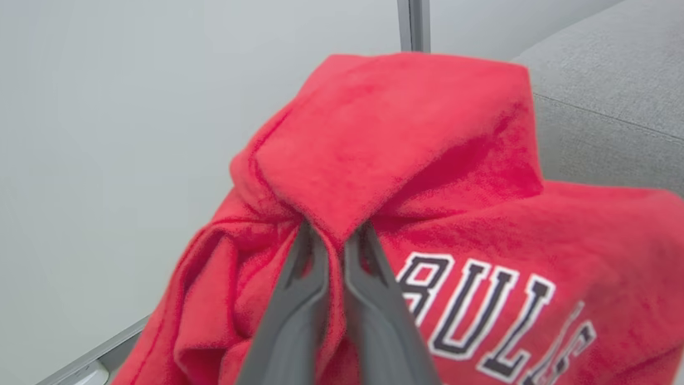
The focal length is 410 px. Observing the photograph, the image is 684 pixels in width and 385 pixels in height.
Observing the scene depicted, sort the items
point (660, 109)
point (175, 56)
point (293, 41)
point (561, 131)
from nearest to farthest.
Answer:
1. point (660, 109)
2. point (561, 131)
3. point (175, 56)
4. point (293, 41)

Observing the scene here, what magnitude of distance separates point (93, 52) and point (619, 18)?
2.150 ft

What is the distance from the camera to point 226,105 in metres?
0.57

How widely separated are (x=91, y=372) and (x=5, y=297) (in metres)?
0.20

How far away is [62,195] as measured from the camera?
501 mm

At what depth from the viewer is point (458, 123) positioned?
104mm

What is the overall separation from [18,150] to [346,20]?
46.7cm

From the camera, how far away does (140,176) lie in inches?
21.53

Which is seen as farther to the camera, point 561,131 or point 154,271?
point 154,271

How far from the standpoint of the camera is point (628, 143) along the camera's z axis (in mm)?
376

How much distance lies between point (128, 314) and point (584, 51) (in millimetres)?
731

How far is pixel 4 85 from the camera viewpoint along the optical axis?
1.385ft

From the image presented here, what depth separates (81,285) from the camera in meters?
0.56

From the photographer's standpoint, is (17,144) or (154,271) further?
(154,271)

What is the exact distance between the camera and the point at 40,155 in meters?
0.47

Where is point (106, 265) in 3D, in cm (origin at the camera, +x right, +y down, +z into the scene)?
(-33.4, 10.4, 57.2)

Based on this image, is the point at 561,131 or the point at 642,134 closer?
the point at 642,134

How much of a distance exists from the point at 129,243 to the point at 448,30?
657 mm

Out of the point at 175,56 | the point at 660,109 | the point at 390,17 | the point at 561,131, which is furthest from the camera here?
the point at 390,17

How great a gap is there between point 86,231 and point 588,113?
24.46 inches

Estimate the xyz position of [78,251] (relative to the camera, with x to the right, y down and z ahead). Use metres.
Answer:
(-0.355, 0.080, 0.542)

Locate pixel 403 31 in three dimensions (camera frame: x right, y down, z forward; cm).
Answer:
(10.7, -27.9, 70.1)

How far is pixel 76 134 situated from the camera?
0.48 metres
